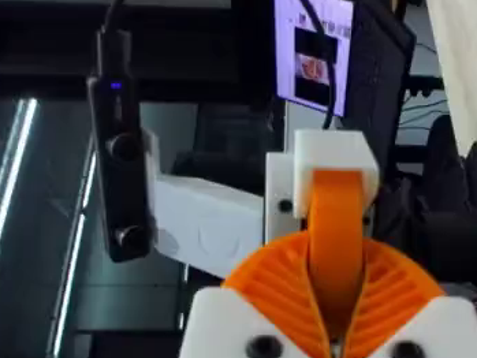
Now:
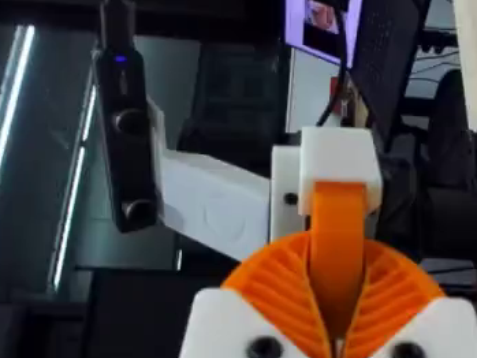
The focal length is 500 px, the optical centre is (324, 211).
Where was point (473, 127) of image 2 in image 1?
[463, 153]
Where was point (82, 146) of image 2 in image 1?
[82, 213]
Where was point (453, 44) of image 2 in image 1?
[439, 86]
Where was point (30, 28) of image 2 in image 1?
[32, 101]
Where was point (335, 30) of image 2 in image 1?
[325, 81]
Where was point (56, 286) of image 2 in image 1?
[56, 355]
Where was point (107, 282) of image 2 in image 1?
[106, 345]
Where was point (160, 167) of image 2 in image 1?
[154, 190]
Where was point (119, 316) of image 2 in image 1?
out of view
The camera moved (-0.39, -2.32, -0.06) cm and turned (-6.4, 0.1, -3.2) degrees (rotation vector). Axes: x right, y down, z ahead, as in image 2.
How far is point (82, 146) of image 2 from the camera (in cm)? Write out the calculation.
Same point in image 1: (82, 213)
Lens distortion: small
Corrected for the turn = (82, 213) rotated by (6.4, -0.1, 3.2) degrees = (81, 143)
Parallax in y = 143 - 146 = -3 px, too small to triangulate
Depth by eye ≈ 294.7 cm
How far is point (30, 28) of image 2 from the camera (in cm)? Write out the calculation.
Same point in image 1: (32, 101)
Lens distortion: small
Corrected for the turn = (32, 101) rotated by (6.4, -0.1, 3.2) degrees = (29, 24)
Parallax in y = 24 - 28 = -4 px, too small to triangulate
Depth by eye ≈ 295.6 cm
